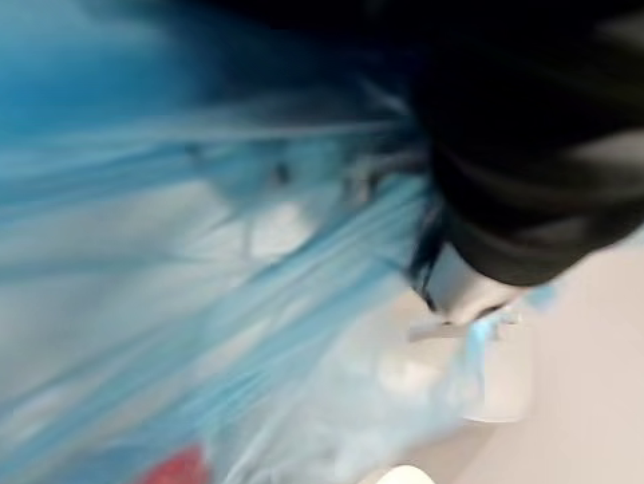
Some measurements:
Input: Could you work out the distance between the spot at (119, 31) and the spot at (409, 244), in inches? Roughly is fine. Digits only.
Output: 3
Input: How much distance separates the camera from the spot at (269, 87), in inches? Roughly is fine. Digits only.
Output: 4
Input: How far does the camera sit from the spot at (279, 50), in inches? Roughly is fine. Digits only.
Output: 4
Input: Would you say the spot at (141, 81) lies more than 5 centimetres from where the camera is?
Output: Yes.
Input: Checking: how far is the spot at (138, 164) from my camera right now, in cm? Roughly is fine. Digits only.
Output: 11
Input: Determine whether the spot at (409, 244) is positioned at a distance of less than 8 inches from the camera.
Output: Yes.
